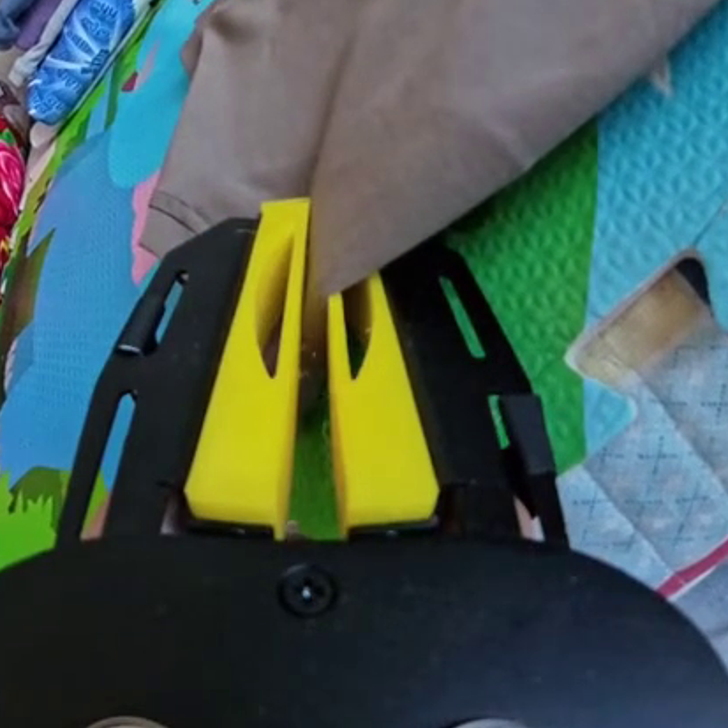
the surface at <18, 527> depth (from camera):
13.1 inches
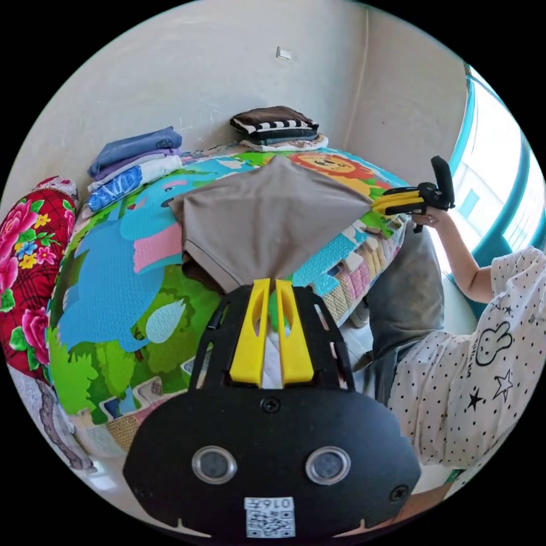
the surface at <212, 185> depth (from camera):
14.3 inches
